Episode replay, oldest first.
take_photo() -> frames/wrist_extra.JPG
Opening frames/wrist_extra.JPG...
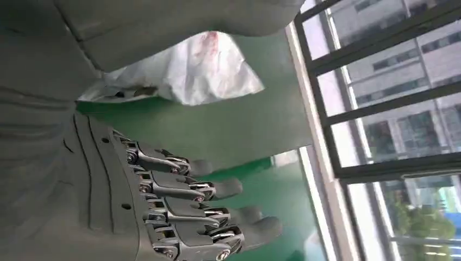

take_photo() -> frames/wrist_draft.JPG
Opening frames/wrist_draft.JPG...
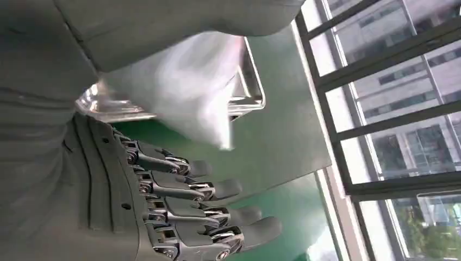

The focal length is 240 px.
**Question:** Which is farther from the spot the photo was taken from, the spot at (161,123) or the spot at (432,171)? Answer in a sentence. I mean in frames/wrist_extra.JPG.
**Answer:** My answer is the spot at (432,171).

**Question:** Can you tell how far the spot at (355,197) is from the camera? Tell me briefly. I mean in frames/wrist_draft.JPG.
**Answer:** Approximately 2.54 m.

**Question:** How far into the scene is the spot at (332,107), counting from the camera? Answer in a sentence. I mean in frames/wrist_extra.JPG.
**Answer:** That's 2.67 m.

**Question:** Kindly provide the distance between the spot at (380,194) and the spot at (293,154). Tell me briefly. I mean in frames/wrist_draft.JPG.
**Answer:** Somewhere around 2.40 m.

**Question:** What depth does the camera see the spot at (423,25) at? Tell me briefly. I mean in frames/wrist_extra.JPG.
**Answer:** Around 2.07 m.

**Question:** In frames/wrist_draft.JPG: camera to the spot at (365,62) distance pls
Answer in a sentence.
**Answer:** The depth is 2.43 m.

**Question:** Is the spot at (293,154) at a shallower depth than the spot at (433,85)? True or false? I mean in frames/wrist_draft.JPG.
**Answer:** True

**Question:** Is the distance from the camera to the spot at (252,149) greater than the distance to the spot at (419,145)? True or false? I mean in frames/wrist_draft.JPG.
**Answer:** False

